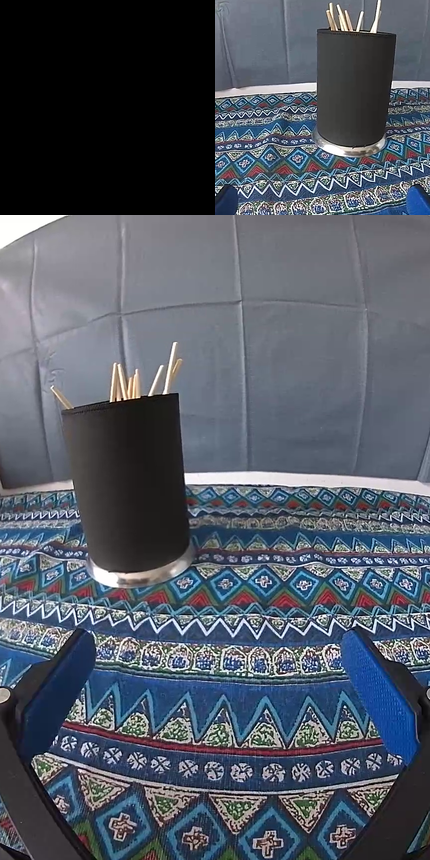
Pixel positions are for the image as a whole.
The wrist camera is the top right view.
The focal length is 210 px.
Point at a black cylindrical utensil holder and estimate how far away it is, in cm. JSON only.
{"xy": [355, 89], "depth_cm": 24.7}
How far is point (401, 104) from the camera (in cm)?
44.3
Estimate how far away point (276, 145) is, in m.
0.296
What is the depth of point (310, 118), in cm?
38.0
